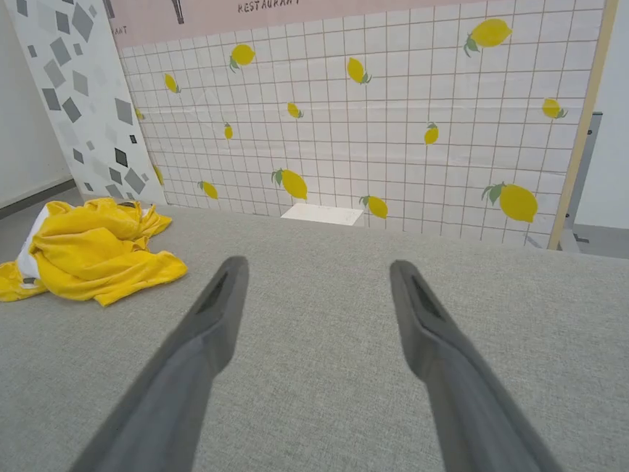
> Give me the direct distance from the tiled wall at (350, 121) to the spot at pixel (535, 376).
about 760 mm
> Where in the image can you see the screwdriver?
not in frame
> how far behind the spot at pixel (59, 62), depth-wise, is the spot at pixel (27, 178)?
about 490 mm
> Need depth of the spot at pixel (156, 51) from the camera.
about 1022 mm
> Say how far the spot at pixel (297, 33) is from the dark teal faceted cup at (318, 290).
dark teal faceted cup not found
